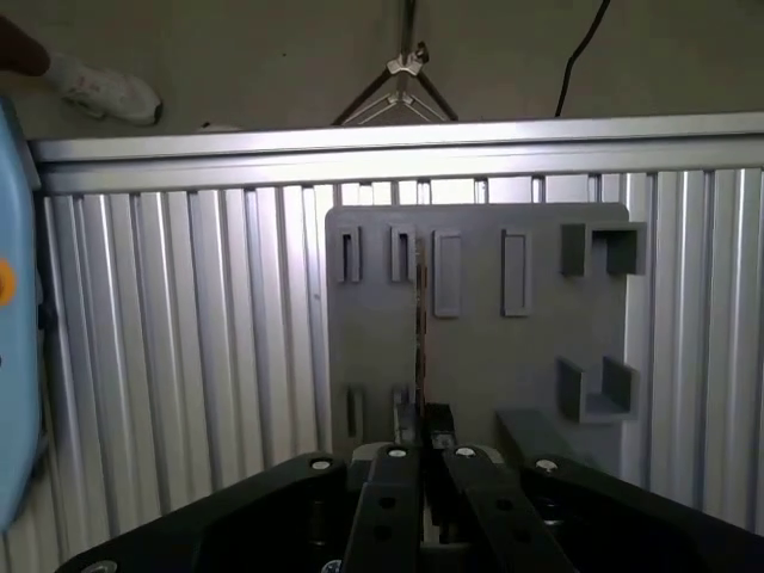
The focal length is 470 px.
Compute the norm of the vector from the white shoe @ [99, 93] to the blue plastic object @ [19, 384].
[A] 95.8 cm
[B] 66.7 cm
A
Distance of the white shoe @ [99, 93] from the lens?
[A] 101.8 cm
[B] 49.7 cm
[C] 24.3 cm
A
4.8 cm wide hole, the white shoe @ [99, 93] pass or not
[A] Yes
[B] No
B
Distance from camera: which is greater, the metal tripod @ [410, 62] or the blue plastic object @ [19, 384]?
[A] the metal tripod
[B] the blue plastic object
A
